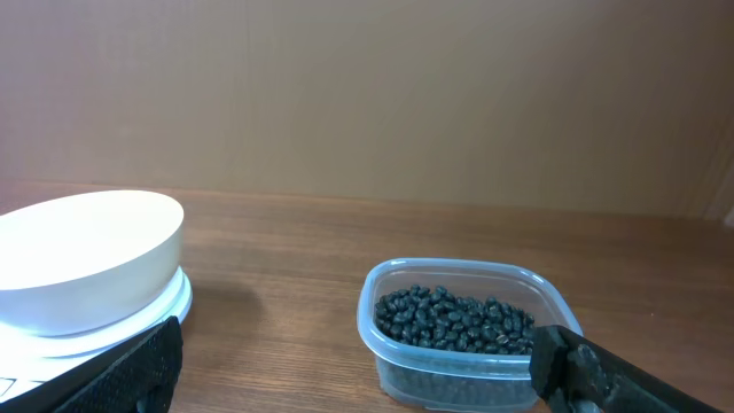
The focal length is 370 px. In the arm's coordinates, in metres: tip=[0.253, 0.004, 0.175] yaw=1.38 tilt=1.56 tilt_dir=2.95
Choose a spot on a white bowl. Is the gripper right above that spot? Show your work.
White bowl: at (90, 244)
Spot straight below the gripper: below the picture
Gap right in the picture ~ -0.282 m
Gap up in the picture ~ 0.258 m
Picture right, in the arm's axes = (cos(yaw), sin(yaw)) = (cos(1.38), sin(1.38)) = (0.190, 0.982)
Picture up, in the arm's axes = (-sin(yaw), cos(yaw)) = (-0.982, 0.190)
Move = gap right * picture right + gap up * picture up = -0.282 * (0.190, 0.982) + 0.258 * (-0.982, 0.190) = (-0.307, -0.228) m
Target = tip + move = (0.253, 0.004) + (-0.307, -0.228) = (-0.054, -0.224) m
Distance to move = sqrt((-0.307)**2 + (-0.228)**2) = 0.382 m
Lined up (within 0.02 m)? 0.382 >= 0.02, so no
